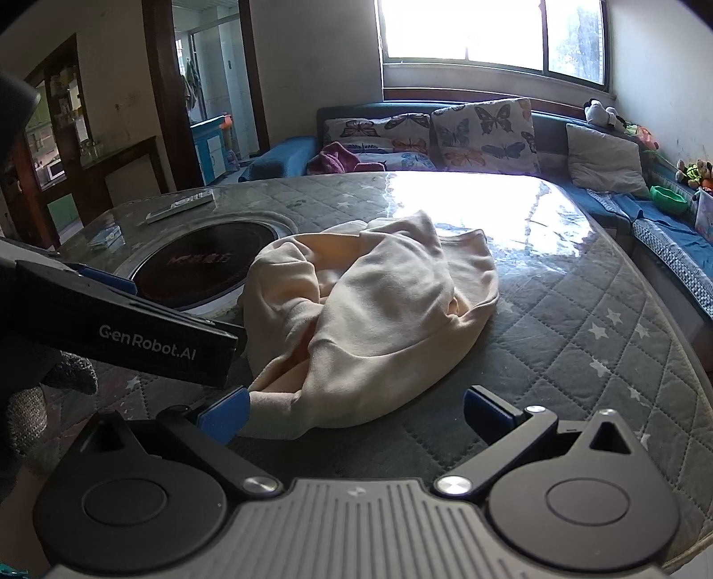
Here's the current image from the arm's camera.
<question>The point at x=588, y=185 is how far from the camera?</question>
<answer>about 146.8 cm</answer>
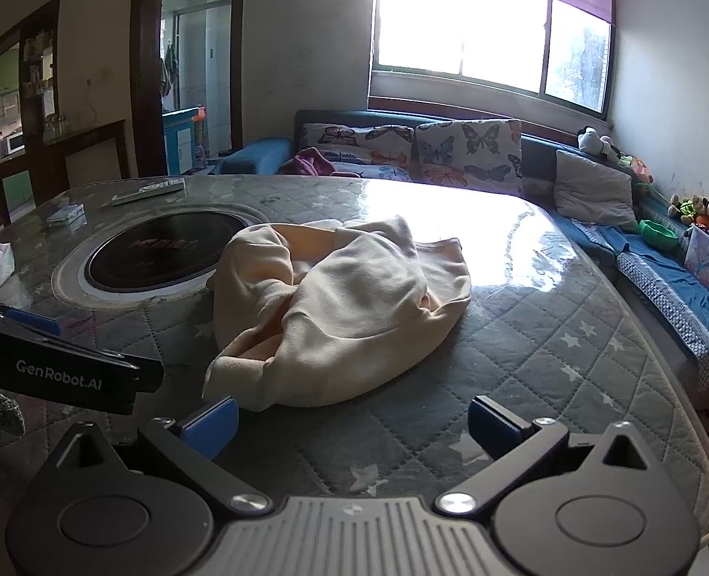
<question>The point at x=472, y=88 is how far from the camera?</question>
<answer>about 221.9 cm</answer>
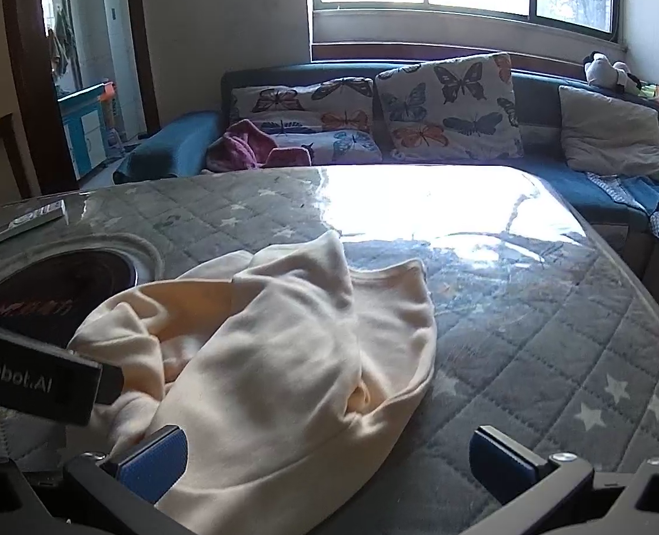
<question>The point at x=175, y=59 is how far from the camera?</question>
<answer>about 182.4 cm</answer>
